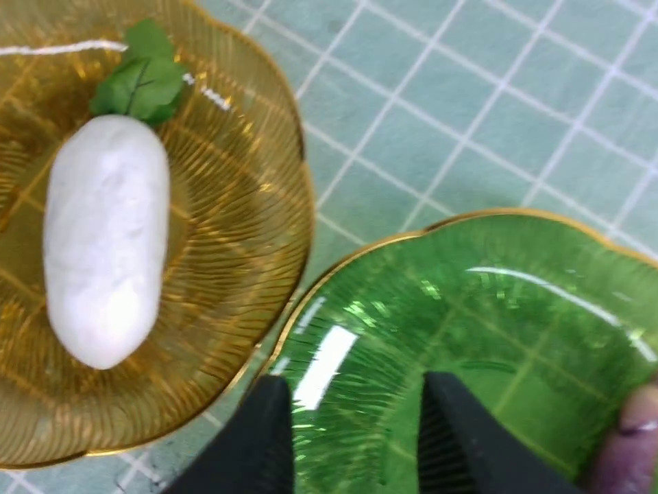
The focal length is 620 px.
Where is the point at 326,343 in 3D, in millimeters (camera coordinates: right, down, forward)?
(-1, 47, 302)

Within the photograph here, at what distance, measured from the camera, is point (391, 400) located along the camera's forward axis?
0.317 m

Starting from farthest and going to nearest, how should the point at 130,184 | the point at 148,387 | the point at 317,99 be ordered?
the point at 317,99
the point at 148,387
the point at 130,184

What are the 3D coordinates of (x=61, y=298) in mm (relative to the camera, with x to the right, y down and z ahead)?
(-125, 24, 292)

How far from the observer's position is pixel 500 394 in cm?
31.5

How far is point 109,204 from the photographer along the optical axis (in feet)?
0.946

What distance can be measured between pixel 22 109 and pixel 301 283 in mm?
186

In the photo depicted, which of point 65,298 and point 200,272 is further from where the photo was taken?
point 200,272

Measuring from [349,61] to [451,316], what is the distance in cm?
15.5

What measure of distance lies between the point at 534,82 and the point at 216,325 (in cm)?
21.9

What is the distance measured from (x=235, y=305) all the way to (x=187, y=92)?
0.117 m

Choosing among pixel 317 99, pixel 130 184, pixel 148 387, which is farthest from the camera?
pixel 317 99

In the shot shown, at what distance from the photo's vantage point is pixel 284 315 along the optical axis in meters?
0.303

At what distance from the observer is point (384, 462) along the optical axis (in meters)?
0.313

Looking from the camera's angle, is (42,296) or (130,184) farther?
(42,296)

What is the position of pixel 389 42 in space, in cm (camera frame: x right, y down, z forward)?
(3.5, -11.6, 35.7)

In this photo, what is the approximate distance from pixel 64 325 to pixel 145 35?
0.153m

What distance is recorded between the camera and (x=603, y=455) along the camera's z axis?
0.292 metres

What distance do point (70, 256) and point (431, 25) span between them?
232mm

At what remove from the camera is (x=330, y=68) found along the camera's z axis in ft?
1.167

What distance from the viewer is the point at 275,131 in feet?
1.047

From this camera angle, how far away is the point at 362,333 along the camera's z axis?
0.308 m
